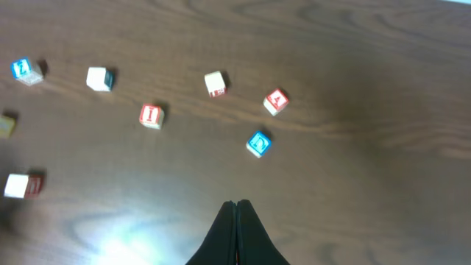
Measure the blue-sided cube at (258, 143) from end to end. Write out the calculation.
Physical size: about 3.6 cm
Edge pixels: (251, 152), (265, 136)
Size in pixels = sqrt((265 - 251)^2 + (152 - 136)^2) = 21 px
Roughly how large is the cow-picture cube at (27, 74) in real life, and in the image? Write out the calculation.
Physical size: about 4.5 cm
Edge pixels: (22, 59), (31, 84)
Size in pixels = sqrt((31 - 22)^2 + (84 - 59)^2) = 27 px
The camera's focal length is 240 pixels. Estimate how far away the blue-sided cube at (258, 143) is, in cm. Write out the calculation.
Depth = focal length * physical size / size in pixels = 240 * 3.6 / 21 = 41.1 cm
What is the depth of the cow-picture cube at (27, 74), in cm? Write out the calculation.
Depth = focal length * physical size / size in pixels = 240 * 4.5 / 27 = 40.0 cm
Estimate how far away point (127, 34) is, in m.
0.472
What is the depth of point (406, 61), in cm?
48.2
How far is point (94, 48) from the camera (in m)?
0.462
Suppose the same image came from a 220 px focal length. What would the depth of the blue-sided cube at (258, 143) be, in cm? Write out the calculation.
Depth = focal length * physical size / size in pixels = 220 * 3.6 / 21 = 37.7 cm
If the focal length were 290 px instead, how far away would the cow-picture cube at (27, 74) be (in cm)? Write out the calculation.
Depth = focal length * physical size / size in pixels = 290 * 4.5 / 27 = 48.3 cm
